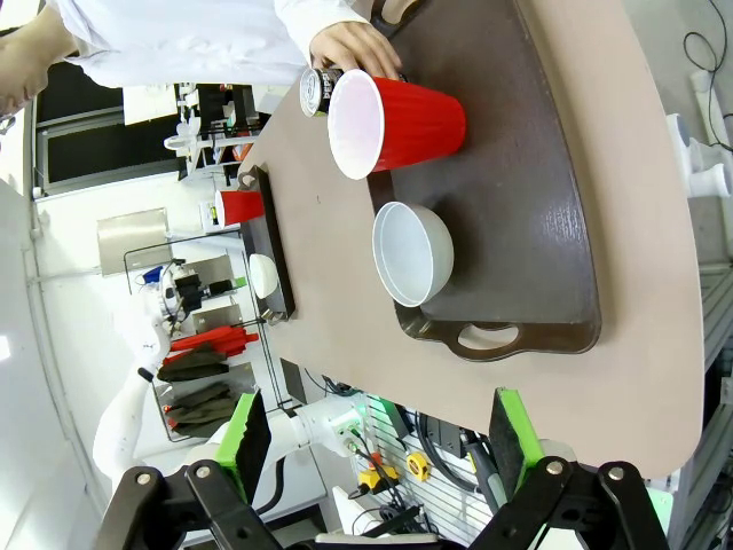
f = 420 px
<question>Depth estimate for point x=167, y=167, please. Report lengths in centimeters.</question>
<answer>Approx. 446.4 cm.</answer>
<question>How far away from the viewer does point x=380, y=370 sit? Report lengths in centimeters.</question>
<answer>Approx. 66.2 cm.</answer>
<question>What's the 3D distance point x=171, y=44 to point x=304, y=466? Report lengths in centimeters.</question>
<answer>Approx. 481.2 cm.</answer>
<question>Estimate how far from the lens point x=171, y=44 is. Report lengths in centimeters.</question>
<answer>Approx. 55.7 cm.</answer>
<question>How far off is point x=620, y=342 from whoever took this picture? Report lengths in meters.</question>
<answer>Approx. 0.291 m.</answer>
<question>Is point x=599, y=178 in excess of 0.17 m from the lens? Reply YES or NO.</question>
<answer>YES.</answer>
